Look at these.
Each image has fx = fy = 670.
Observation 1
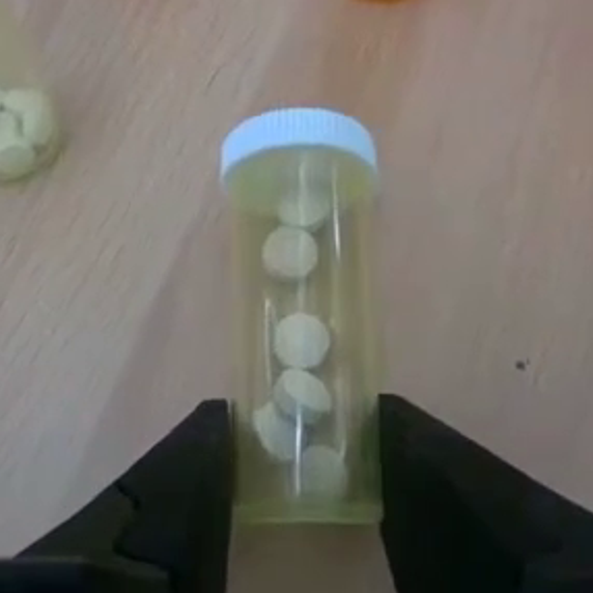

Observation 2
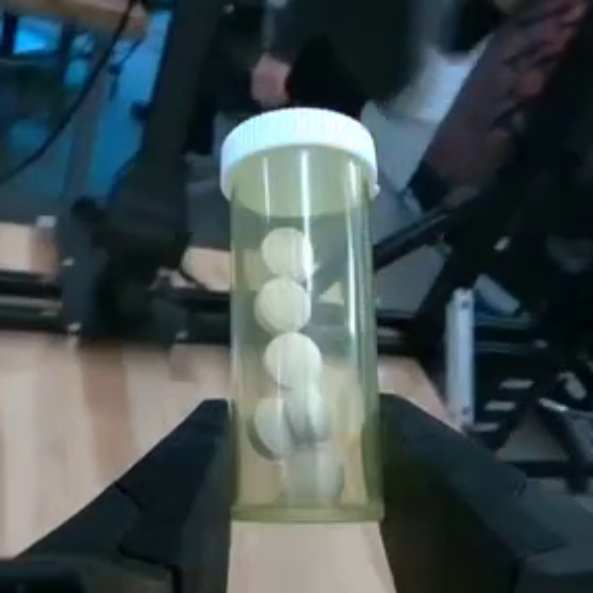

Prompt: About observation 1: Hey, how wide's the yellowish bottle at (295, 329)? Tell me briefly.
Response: Around 23 millimetres across.

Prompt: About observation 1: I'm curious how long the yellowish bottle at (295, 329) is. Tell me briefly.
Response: It's about 64 millimetres long.

